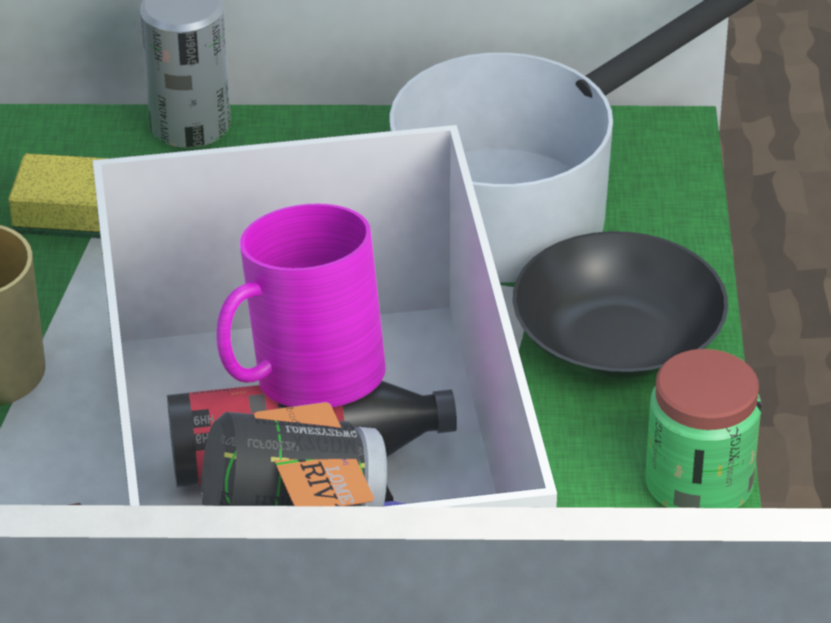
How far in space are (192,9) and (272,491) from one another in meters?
0.544

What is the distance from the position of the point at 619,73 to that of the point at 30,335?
0.507 metres

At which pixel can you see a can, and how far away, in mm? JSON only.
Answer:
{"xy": [186, 70], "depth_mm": 2225}

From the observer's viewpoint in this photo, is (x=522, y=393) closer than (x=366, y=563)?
No

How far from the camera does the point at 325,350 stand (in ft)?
6.257

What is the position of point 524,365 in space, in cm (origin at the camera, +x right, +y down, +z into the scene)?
(8.0, 4.0, 208.0)

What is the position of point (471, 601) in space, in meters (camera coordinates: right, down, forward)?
(0.025, 0.131, 1.277)

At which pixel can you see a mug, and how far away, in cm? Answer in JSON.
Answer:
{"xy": [308, 307], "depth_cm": 188.8}

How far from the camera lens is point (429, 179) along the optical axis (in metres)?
2.042

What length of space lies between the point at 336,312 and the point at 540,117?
0.410m

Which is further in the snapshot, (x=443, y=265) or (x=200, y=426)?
(x=443, y=265)

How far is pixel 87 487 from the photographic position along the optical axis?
1.985 m

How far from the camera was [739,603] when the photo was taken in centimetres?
127.5

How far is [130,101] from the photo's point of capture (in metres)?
2.390

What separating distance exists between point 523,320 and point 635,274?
11.7cm

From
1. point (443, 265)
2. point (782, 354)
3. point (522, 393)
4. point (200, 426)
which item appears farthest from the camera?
point (782, 354)

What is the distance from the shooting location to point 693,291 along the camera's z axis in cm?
210.9

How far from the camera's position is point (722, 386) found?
1915 mm

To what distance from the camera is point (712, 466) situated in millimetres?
1920
